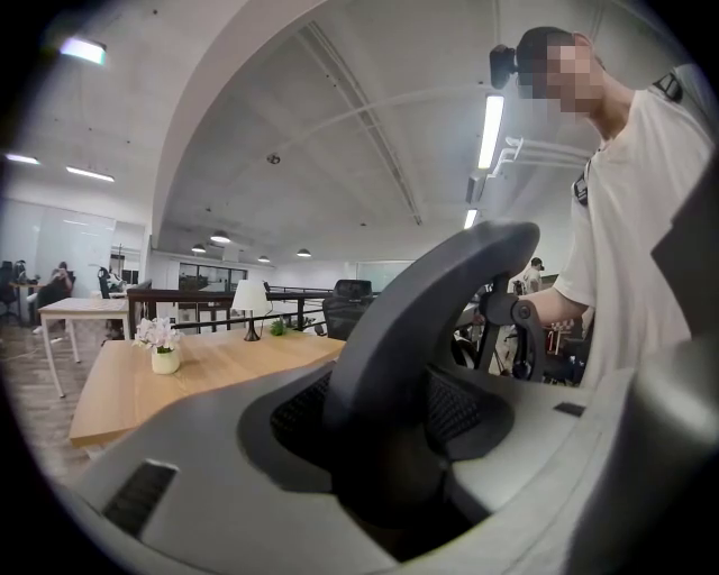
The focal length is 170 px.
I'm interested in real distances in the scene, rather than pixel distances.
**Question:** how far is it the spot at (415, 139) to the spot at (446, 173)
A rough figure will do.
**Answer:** 4 ft

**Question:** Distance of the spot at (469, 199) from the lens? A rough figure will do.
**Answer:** 9 ft

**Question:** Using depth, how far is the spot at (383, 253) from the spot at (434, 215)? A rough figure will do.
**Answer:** 7 ft

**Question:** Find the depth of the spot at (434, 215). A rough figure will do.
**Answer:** 15 ft

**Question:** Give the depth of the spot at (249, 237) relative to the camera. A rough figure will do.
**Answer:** 19 ft

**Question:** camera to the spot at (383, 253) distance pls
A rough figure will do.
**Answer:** 20 ft

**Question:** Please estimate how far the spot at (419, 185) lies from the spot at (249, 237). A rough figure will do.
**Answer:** 21 ft

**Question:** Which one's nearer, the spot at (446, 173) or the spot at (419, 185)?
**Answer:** The spot at (446, 173)

